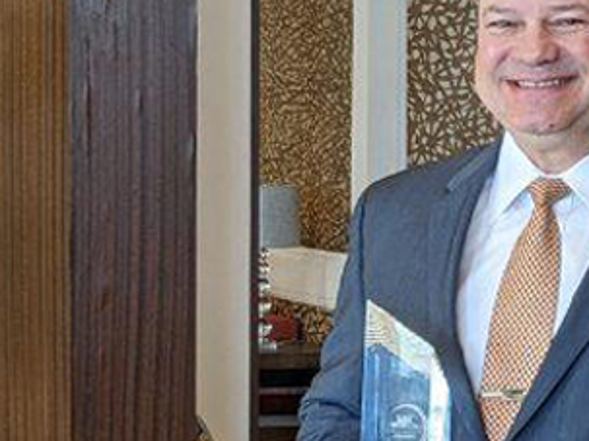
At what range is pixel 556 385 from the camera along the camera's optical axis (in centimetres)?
221

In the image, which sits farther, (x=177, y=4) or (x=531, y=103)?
(x=177, y=4)

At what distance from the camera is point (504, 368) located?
7.42 feet

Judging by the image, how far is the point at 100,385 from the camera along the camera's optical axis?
2.96 m

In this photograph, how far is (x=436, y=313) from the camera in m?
2.30

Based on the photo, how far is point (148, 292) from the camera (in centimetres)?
299

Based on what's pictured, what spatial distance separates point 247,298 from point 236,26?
1.71 ft

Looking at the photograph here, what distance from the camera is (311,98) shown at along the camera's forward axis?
872 centimetres

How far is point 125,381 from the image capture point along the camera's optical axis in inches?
117

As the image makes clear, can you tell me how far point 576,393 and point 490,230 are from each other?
0.80 feet

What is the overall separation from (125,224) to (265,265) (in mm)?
5716

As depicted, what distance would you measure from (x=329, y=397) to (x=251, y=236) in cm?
153

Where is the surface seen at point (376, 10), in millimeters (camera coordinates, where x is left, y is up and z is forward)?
(-318, 817, 8075)

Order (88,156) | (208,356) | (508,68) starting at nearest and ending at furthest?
(508,68)
(88,156)
(208,356)

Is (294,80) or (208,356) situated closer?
(208,356)

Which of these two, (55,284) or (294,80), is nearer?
(55,284)

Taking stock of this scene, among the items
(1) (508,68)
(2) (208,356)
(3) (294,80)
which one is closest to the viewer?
(1) (508,68)

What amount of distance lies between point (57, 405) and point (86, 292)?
0.17m

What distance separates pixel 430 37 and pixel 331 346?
572cm

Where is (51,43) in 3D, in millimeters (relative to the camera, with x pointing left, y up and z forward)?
(340, 247, 2927)

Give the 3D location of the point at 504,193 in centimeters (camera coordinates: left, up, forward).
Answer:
(-24, 3, 235)

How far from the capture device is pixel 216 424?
4.03 metres

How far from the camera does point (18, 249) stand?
9.94ft
